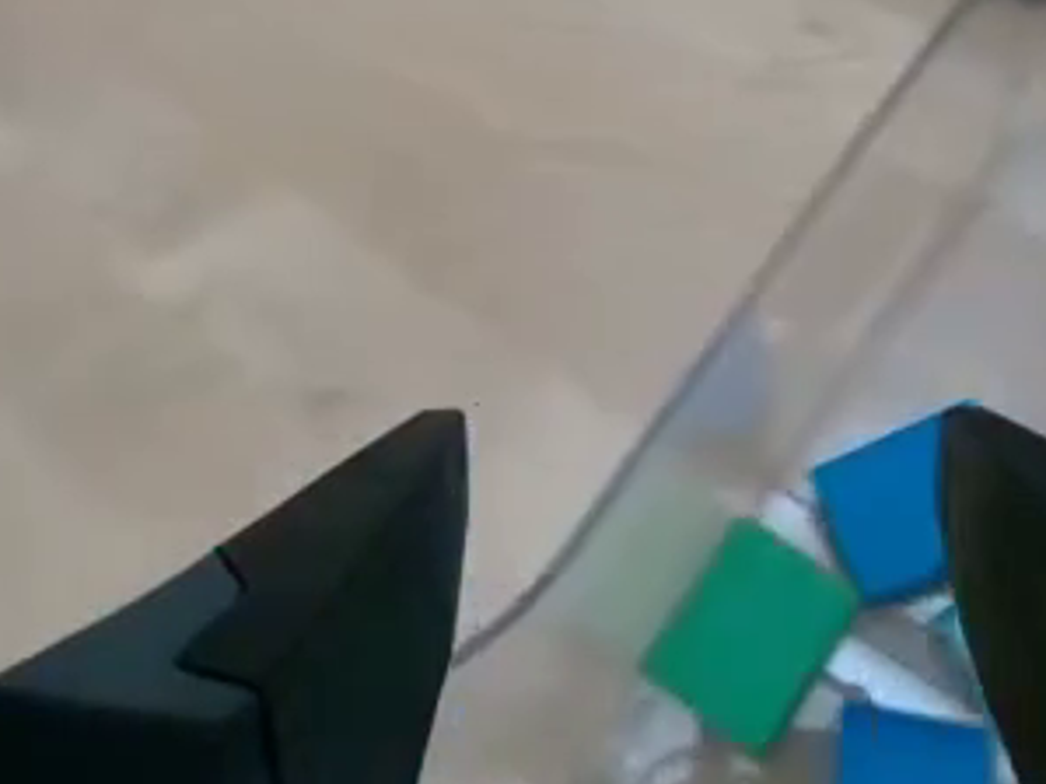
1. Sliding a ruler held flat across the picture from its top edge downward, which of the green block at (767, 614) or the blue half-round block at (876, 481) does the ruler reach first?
the blue half-round block
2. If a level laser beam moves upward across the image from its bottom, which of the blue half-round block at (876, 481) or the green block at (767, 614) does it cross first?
the green block
